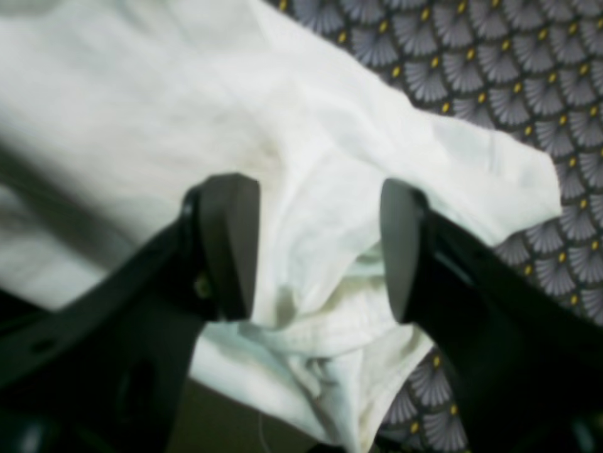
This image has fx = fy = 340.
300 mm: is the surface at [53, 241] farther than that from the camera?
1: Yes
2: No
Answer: 2
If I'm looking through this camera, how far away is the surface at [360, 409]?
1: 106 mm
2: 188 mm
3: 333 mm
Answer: 2
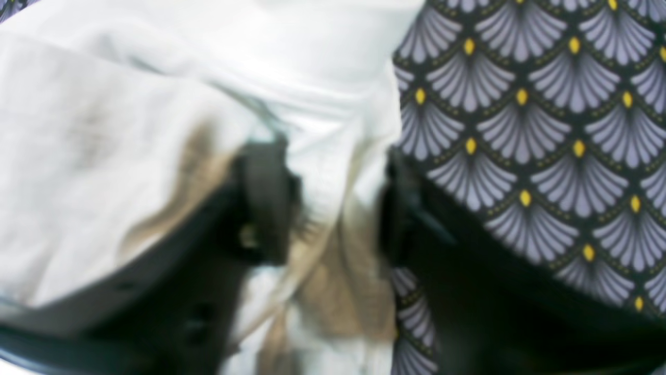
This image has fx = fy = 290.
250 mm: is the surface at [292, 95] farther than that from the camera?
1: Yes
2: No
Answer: 2
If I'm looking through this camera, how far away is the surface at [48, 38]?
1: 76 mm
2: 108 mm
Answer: 2
